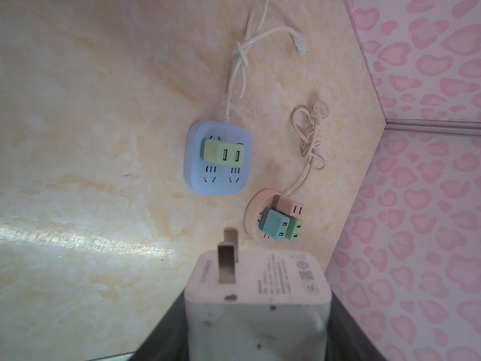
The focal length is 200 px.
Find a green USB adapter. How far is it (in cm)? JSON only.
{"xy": [223, 154], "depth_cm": 23.9}
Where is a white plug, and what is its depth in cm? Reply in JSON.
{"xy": [256, 300], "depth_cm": 7.2}
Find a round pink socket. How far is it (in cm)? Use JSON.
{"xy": [253, 209], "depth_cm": 37.5}
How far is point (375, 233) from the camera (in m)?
0.696
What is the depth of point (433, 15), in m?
0.412
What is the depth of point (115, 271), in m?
0.265
